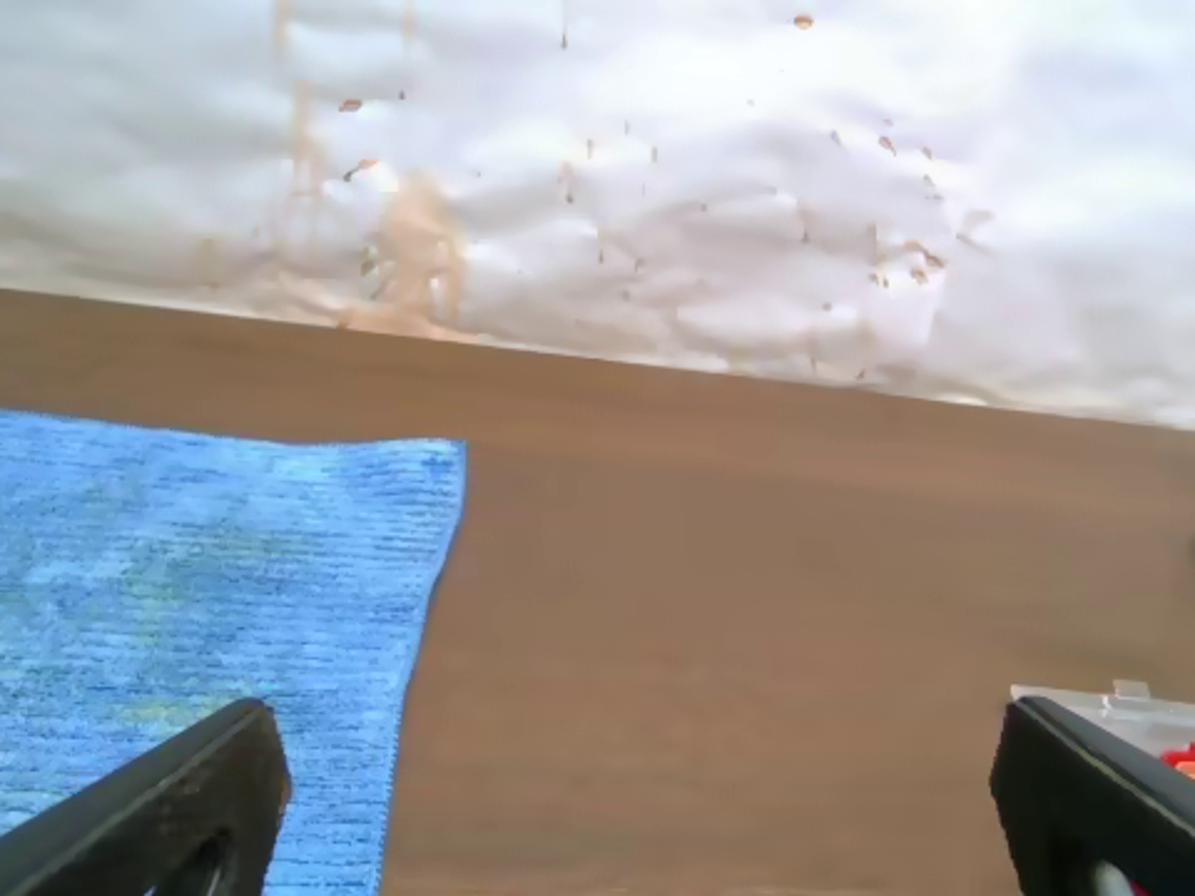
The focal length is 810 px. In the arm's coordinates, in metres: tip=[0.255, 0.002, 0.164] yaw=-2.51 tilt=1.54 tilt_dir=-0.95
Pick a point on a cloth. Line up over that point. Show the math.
Cloth: at (108, 576)
Going straight down, the gripper lands: below the image
Offset right in the image: about -0.216 m
Offset up in the image: about 0.204 m
Image right, in the arm's axes = (cos(yaw), sin(yaw)) = (cos(-2.51), sin(-2.51)) = (-0.807, -0.590)
Image up, in the arm's axes = (-sin(yaw), cos(yaw)) = (0.590, -0.807)
Move = offset right * image right + offset up * image up = -0.216 * (-0.807, -0.590) + 0.204 * (0.590, -0.807) = (0.295, -0.037) m
New position = tip + move = (0.255, 0.002) + (0.295, -0.037) = (0.550, -0.035) m
Length of the move = sqrt(0.295^2 + (-0.037)^2) = 0.297 m
Lined up before moving (within 0.02 m)? 0.297 >= 0.02, so no
